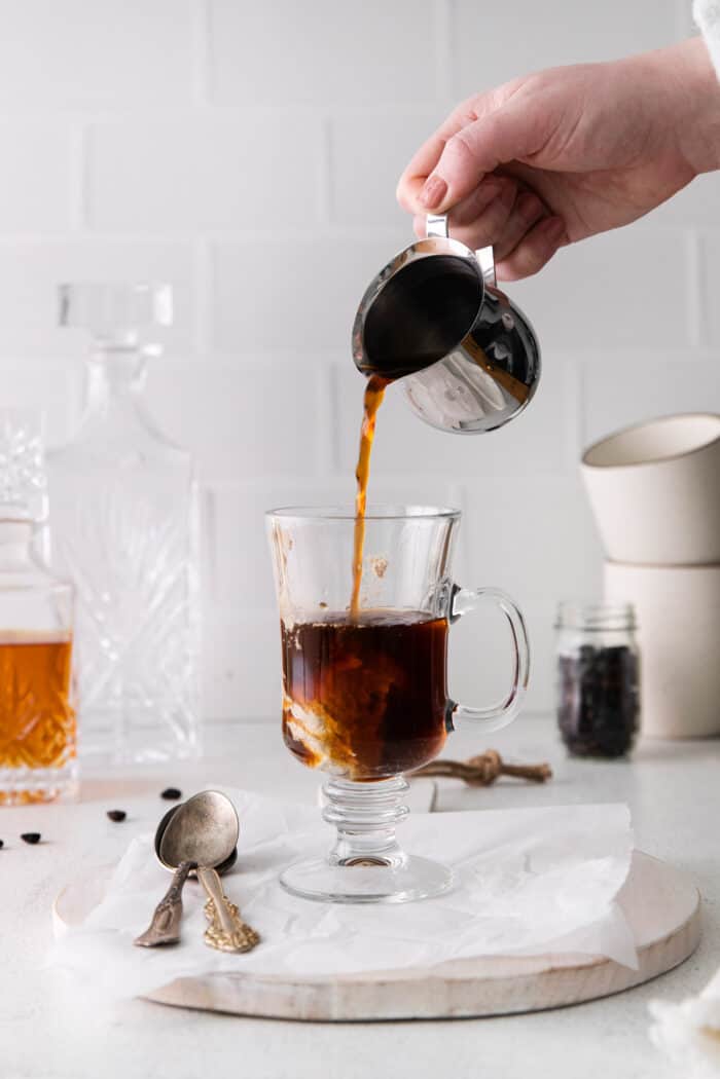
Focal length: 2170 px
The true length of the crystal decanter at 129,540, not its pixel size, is 241 mm.
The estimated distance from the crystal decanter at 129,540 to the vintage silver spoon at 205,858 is 325 mm.
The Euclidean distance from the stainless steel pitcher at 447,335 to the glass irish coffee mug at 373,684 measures 145 mm.
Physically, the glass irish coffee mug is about 143 mm in length.
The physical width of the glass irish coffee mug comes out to 89 mm.
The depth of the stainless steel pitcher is 835 mm.
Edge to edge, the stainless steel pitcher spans 76 mm.
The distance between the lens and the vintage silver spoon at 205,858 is 801 mm.
